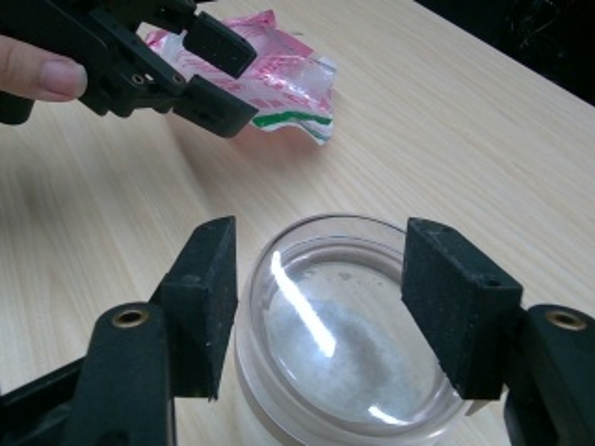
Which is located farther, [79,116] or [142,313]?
[79,116]

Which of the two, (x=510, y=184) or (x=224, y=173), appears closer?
(x=224, y=173)

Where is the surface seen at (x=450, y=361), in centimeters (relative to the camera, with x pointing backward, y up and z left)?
(-7.9, -2.7, -3.0)

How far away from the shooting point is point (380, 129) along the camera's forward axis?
0.367 m

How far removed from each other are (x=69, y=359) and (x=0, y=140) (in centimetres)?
19.5

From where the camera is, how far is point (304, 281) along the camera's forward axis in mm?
156

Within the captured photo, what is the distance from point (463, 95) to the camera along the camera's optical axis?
42.4cm

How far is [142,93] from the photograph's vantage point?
0.176 metres

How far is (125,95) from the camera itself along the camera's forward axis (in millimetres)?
175

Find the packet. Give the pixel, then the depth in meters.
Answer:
[283, 84], 0.314 meters

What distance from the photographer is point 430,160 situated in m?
0.347

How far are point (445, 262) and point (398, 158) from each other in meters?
0.274

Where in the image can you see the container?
(348, 335)

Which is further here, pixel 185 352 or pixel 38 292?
pixel 38 292

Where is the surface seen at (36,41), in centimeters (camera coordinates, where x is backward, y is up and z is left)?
(-16.5, 7.6, 11.0)

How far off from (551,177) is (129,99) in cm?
34.5

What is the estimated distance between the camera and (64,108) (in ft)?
1.086

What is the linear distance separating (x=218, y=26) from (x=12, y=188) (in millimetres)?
179

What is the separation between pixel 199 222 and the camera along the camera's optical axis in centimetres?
27.3
